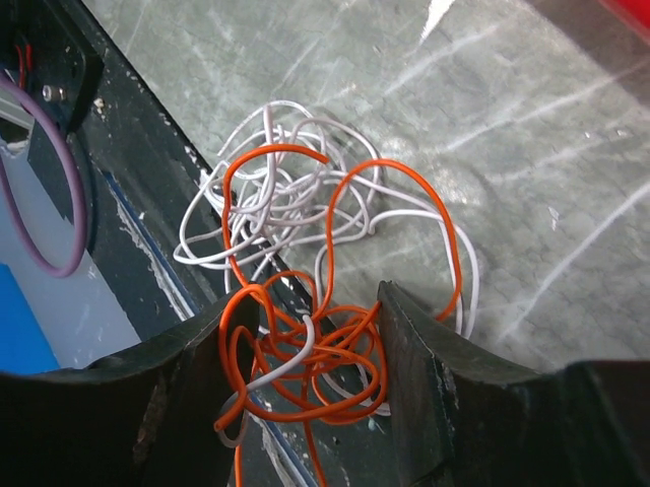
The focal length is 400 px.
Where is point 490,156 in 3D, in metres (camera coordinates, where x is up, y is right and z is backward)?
(0.027, 0.049, -0.125)

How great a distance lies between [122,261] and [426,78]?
0.673 ft

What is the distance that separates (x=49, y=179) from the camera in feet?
0.926

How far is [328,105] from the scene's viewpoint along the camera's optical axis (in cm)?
15.4

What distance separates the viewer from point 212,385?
93 mm

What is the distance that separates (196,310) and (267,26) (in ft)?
0.467

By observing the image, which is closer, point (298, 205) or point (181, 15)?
point (298, 205)

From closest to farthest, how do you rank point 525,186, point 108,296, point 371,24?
point 525,186 → point 371,24 → point 108,296

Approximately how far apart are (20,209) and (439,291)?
0.342m

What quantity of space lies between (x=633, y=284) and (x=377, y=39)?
0.111 metres

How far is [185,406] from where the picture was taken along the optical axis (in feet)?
0.251

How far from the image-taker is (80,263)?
0.273 m

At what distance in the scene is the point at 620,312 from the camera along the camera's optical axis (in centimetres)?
11.1

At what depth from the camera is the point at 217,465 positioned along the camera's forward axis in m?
0.097

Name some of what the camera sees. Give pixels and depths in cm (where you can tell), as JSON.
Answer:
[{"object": "orange-red cable", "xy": [316, 350]}, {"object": "black rail", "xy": [143, 172], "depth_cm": 22.3}, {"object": "tabletop", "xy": [488, 152], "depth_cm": 12.5}, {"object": "white cable", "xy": [259, 203]}]

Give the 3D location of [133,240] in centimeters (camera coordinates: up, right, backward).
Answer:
(0.0, -11.7, -23.3)

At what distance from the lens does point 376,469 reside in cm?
16.4

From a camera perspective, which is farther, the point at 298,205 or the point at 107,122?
the point at 107,122
